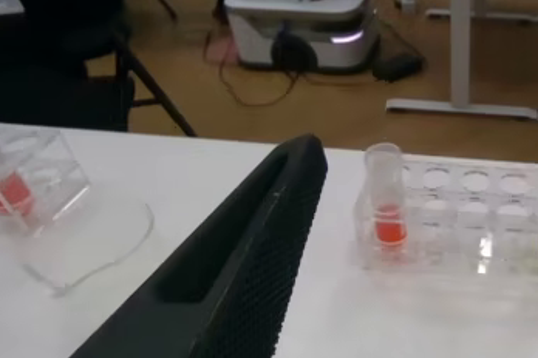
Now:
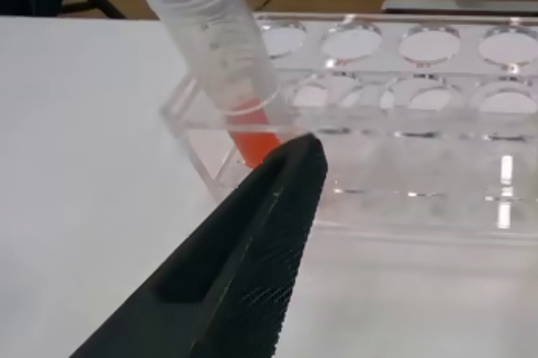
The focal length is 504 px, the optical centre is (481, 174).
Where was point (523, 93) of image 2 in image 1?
[521, 208]
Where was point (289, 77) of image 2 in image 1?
[407, 196]
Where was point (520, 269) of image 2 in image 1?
[517, 297]
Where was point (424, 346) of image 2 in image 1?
[470, 332]
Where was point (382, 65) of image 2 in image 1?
[452, 191]
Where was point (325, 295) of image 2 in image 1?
[417, 307]
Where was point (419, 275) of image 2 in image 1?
[465, 299]
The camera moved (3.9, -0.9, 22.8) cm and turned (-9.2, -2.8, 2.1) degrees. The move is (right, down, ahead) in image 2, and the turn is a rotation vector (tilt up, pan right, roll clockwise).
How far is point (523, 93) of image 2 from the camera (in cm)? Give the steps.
In image 1: (521, 208)
Lens distortion: small
Corrected for the turn = (521, 208) rotated by (9.2, 2.8, -2.1) degrees = (546, 125)
Shift in y = 125 − 93 = 32 px
Pixels from centre = 125 − 174 = -49 px
Depth = (focal length × move down − pixels from centre × move ahead) / shift = (504 × (-0.9) − (-49) × 22.8) / 32 = (-453.6 − (-1117.2)) / 32 = 663.6 / 32 = 20.7 cm
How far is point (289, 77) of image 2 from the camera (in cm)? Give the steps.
In image 1: (407, 196)
Lens distortion: small
Corrected for the turn = (407, 196) rotated by (9.2, 2.8, -2.1) degrees = (431, 117)
Shift in x = 431 − 289 = 142 px
Pixels from centre = 431 − 481 = -50 px
Depth = (focal length × move right − pixels from centre × move ahead) / shift = (504 × 3.9 − (-50) × 22.8) / 142 = (1965.6 − (-1140)) / 142 = 3105.6 / 142 = 21.9 cm
